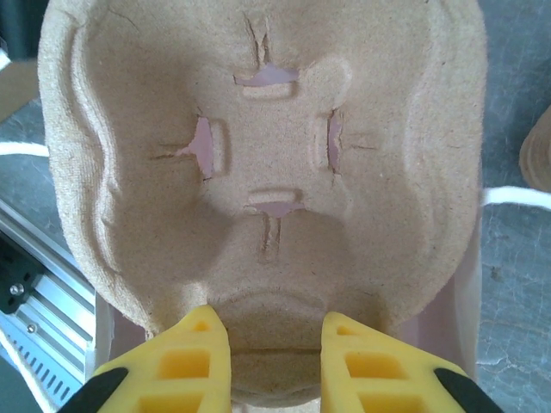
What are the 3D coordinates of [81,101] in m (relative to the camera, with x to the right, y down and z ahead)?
(-0.047, -0.024, 0.079)

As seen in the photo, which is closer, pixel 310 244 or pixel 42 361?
pixel 310 244

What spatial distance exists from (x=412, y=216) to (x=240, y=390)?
57 millimetres

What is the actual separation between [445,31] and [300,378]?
8.8 centimetres

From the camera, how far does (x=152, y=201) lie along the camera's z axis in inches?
3.74

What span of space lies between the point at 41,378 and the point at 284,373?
449 millimetres

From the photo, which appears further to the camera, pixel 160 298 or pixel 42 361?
pixel 42 361

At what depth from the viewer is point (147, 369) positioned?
64 mm

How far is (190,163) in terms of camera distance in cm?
10.8

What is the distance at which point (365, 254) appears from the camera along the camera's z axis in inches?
3.63

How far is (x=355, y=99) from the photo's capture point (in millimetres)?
94

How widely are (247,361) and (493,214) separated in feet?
1.09

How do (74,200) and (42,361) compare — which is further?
(42,361)

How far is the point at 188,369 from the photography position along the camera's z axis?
0.07 m

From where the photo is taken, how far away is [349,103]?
96 millimetres

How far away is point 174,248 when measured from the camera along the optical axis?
0.10 metres

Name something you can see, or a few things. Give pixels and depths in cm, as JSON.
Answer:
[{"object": "pulp cup carrier", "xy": [267, 155], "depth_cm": 10.5}]

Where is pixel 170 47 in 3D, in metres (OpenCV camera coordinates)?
(-0.030, -0.042, 0.091)
